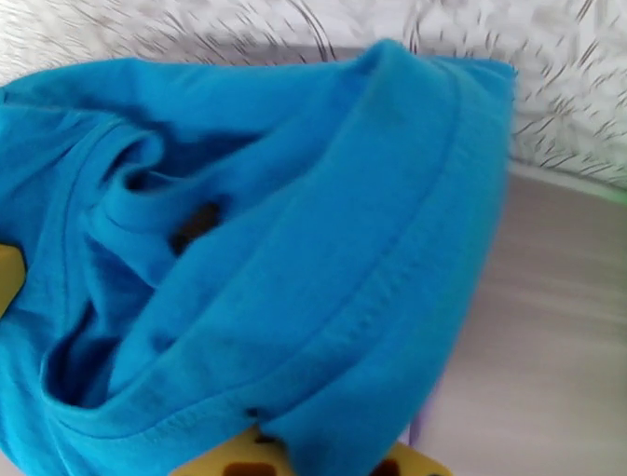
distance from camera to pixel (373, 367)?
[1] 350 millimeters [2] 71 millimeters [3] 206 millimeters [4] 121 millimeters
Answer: 2
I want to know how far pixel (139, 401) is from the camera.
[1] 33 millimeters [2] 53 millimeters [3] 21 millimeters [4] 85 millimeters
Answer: 4
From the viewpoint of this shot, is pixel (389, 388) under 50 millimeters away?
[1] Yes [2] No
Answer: 2
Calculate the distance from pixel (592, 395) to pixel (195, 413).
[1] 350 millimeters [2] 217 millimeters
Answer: 2
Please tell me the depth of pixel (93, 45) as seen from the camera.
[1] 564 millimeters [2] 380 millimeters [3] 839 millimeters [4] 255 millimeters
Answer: 4
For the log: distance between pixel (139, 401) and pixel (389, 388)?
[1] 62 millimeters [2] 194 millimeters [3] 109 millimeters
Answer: 1
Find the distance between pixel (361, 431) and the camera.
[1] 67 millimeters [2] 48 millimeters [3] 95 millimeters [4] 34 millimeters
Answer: 1
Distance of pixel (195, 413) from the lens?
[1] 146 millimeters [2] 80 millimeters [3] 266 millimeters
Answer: 2
